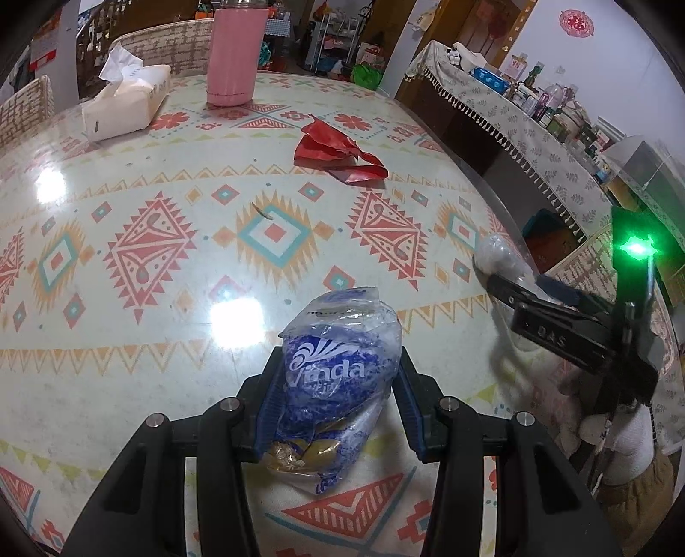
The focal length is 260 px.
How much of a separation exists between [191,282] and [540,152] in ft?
3.741

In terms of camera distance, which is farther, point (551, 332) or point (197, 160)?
point (197, 160)

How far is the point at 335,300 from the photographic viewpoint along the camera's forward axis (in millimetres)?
124

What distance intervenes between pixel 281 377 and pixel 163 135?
0.292m

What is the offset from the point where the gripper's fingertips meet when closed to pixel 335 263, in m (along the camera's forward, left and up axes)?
(0.048, 0.003, 0.049)

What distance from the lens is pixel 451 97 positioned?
39.79 inches

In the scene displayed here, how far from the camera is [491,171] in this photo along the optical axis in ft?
4.746

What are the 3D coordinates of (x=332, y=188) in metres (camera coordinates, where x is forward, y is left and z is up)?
(0.222, 0.007, 0.085)

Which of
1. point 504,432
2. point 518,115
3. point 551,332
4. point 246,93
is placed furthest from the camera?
point 518,115

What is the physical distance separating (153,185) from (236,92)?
18.7cm

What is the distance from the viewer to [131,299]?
123 millimetres

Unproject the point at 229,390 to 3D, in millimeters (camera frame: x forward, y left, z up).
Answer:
(118, 57, -54)

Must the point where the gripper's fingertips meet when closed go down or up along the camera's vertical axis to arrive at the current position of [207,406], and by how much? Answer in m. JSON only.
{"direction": "down", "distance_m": 0.027}

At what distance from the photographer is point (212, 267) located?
0.496 ft

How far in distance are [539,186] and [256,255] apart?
1.065 meters

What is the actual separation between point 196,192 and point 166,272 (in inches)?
3.03

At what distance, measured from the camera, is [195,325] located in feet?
0.426

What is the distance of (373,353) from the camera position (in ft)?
0.325

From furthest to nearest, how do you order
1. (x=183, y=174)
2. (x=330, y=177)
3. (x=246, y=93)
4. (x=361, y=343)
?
(x=246, y=93), (x=330, y=177), (x=183, y=174), (x=361, y=343)

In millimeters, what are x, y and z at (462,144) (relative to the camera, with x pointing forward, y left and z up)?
(1235, -693, 801)

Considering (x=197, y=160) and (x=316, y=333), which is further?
(x=197, y=160)

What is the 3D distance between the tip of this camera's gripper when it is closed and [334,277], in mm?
58

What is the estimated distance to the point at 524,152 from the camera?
765mm

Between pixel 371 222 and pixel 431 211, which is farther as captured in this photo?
pixel 431 211

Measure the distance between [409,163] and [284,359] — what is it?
0.284 meters

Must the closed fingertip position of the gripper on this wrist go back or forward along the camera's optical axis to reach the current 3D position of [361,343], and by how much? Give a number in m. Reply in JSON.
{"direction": "back", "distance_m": 0.029}

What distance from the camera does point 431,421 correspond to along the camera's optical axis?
0.232 feet
